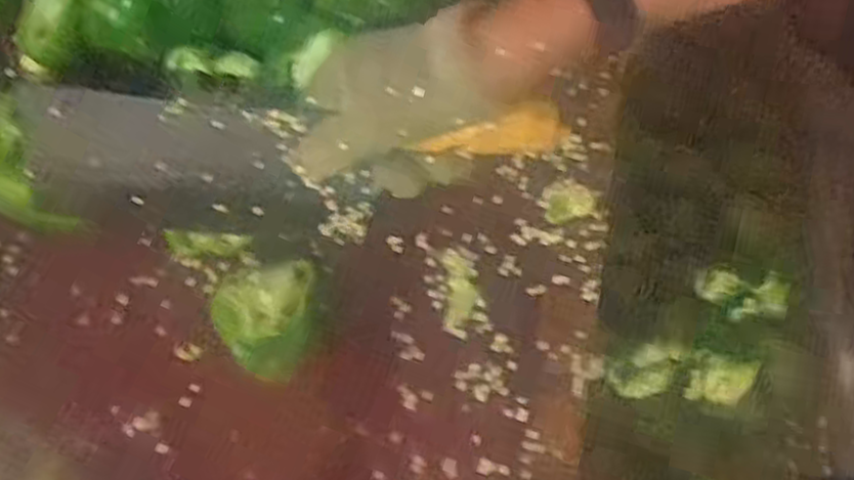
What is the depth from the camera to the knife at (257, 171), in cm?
41.1
